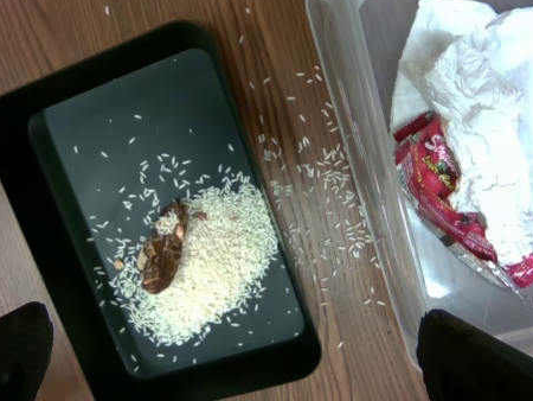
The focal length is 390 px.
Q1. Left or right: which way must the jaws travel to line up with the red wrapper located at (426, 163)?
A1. right

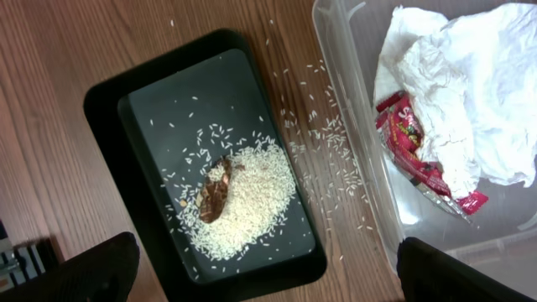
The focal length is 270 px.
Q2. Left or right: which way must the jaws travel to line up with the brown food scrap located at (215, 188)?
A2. left

